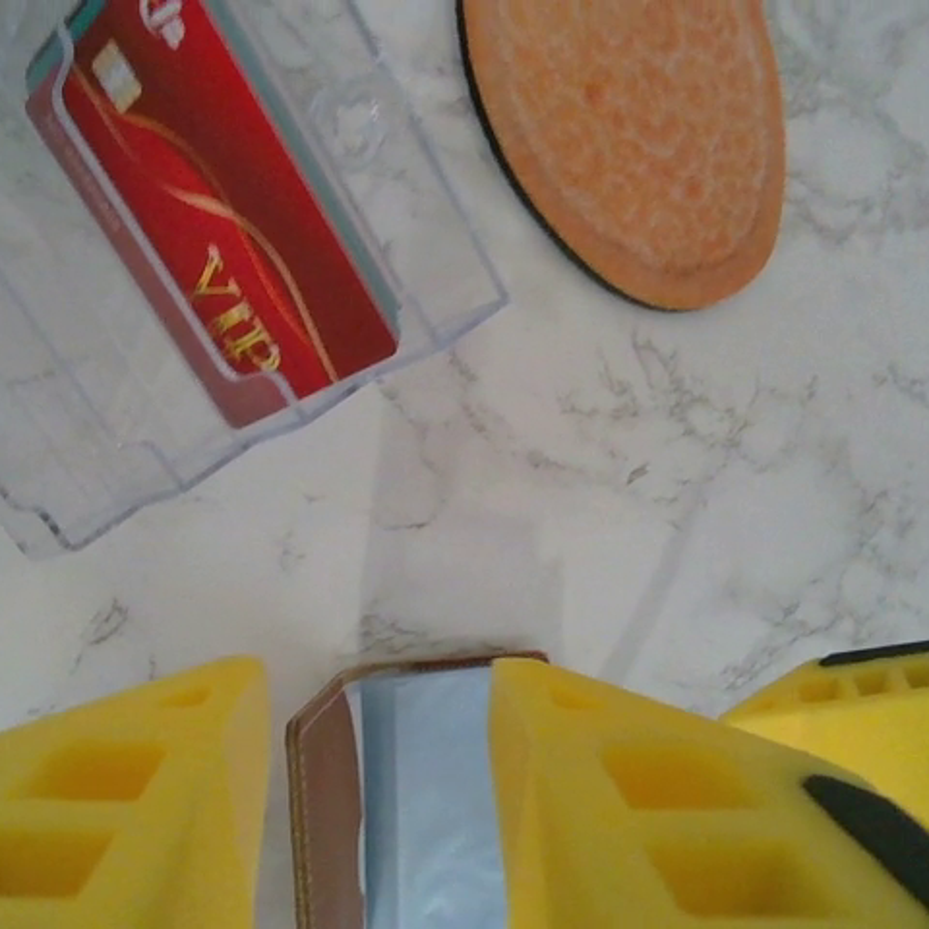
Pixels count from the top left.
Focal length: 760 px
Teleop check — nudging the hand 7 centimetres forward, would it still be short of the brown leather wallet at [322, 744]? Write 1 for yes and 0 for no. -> 1
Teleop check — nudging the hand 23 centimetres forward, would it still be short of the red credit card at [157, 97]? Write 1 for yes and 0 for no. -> 0
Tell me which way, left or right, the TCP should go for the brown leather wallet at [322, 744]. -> Hmm, left.
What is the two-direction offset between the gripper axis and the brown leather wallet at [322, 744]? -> It's 1.9 centimetres to the left and 12.3 centimetres down.
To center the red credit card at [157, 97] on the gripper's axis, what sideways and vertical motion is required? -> The in-plane displacement from the gripper axis to the red credit card at [157, 97] amounts to 4.5 centimetres to the left and 6.2 centimetres up.
